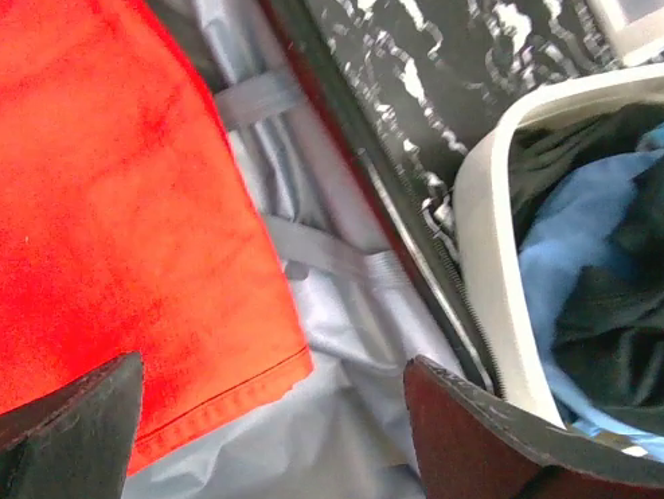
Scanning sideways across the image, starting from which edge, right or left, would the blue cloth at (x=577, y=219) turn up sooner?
right
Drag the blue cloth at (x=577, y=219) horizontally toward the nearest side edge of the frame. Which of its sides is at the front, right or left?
right
